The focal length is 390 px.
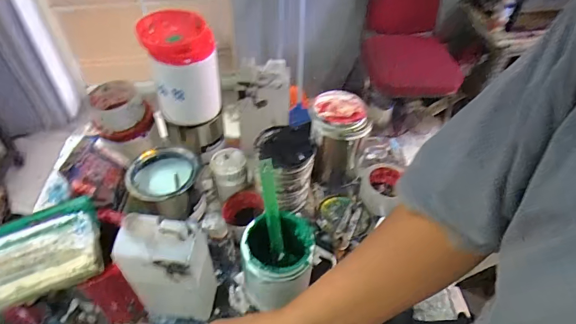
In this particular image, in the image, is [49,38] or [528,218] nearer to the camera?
[528,218]

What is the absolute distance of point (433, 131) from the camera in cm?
219.9

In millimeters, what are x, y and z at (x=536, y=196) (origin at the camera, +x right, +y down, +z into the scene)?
(162, 23, 253)

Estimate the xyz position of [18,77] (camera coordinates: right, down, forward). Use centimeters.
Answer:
(-128.9, -40.3, 185.3)

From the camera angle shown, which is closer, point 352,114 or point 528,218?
point 528,218

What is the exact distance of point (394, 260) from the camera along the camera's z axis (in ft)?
1.175

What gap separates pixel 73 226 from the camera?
0.499m

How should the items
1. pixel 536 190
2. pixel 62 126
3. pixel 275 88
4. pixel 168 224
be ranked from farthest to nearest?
pixel 62 126, pixel 275 88, pixel 168 224, pixel 536 190

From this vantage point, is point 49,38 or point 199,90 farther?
point 49,38

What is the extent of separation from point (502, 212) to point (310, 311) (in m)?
0.179

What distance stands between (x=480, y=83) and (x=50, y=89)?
2282mm

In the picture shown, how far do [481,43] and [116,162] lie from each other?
202.1 cm

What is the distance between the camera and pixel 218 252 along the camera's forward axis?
605mm

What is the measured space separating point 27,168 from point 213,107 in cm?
173.7

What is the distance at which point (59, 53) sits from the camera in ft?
6.670

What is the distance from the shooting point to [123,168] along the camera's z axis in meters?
0.627

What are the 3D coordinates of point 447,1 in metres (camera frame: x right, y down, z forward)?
(0.863, -0.869, 2.098)

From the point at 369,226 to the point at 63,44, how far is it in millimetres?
2000

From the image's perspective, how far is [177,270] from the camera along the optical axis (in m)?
0.467

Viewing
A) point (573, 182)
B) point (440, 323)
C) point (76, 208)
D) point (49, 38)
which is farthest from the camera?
point (49, 38)

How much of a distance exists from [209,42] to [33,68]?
1736 millimetres

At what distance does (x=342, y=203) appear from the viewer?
0.753 meters

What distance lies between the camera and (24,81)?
187.9 centimetres
